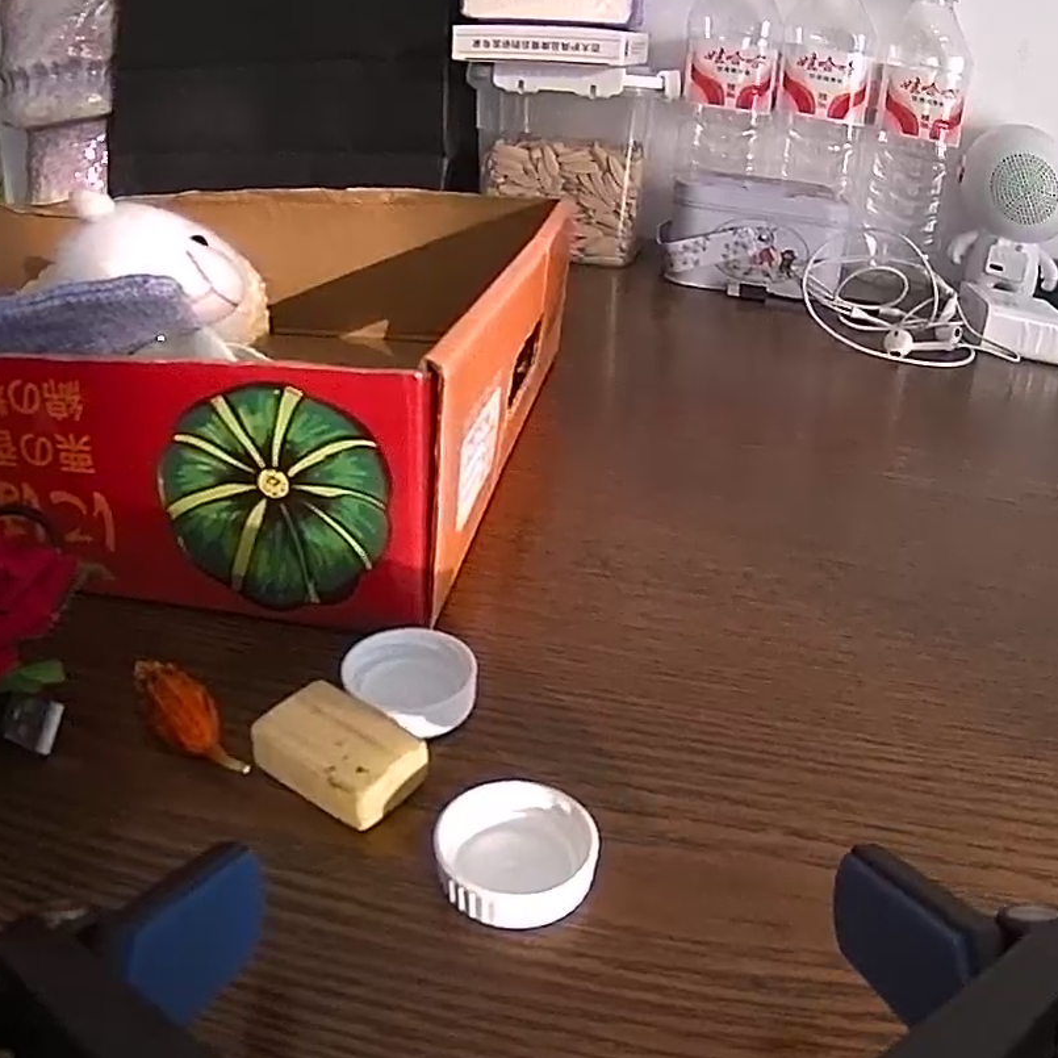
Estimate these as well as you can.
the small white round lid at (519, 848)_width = 3 centimetres
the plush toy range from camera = 25 centimetres
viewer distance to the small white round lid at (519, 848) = 18 centimetres
